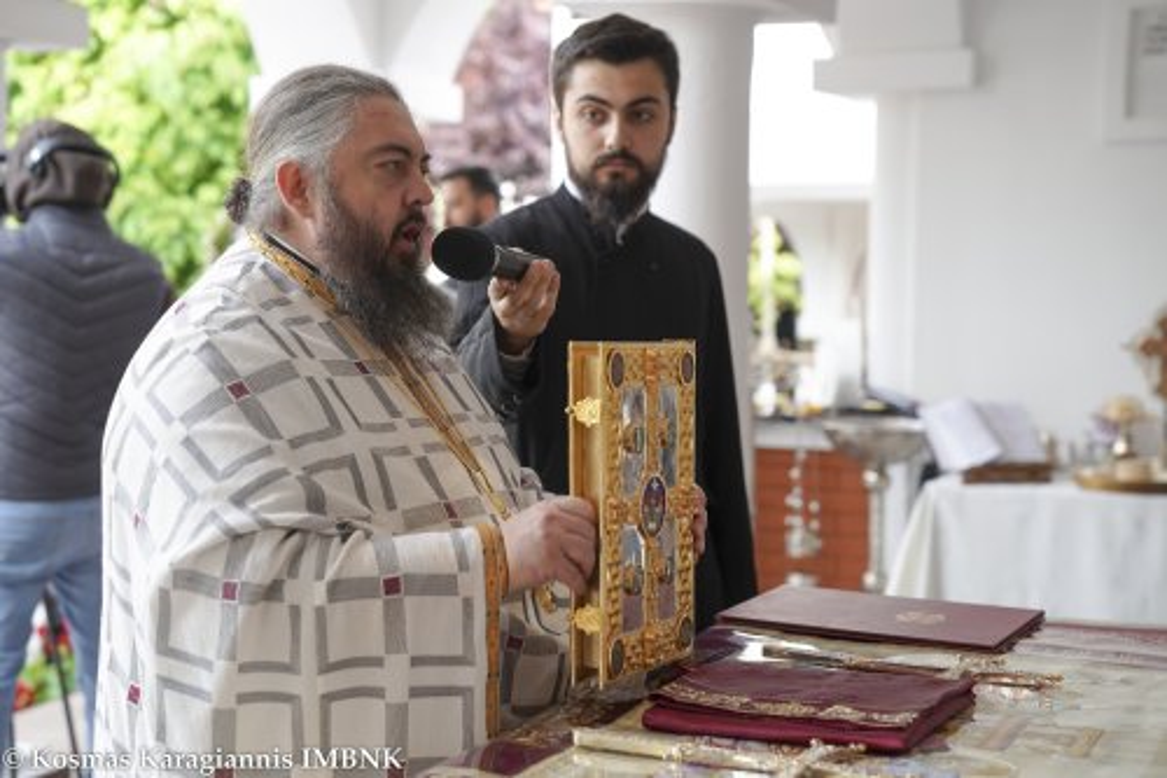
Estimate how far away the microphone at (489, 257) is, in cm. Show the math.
Edge pixels: (431, 256), (536, 256)
Physical span across the view ≈ 14.8 cm
Span in pixels = 536 − 431 = 105 px
Focal length ≈ 1790 px
Depth = focal length × physical span / span in pixels = 1790 × 14.8 / 105 = 252.3 cm
